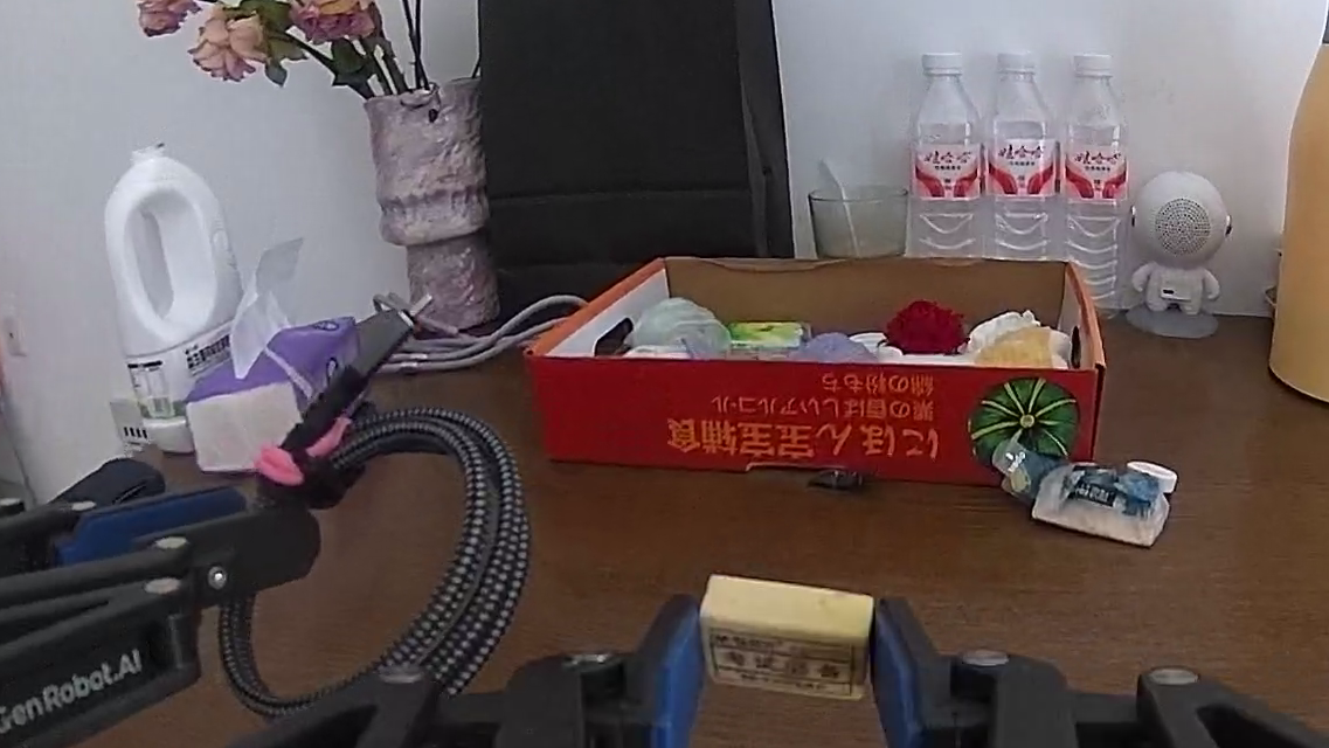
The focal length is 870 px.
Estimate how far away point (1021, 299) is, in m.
0.639
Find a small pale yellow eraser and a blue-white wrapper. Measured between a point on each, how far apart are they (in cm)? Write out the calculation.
Small pale yellow eraser: pixel (786, 623), depth ≈ 13.2 cm
Blue-white wrapper: pixel (1095, 494), depth ≈ 41.2 cm
Difference in the image plane ≈ 15.3 cm
Depth difference = 41.2 - 13.2 = 28.0 cm
Total distance = √(difference in the image plane² + depth difference²) = √(15.3² + 28.0²) = 31.9 cm
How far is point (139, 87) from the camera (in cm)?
91.3
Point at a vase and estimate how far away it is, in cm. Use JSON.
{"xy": [429, 191], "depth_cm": 74.1}
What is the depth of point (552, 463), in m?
0.525
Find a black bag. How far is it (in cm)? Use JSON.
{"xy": [634, 109], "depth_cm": 67.4}
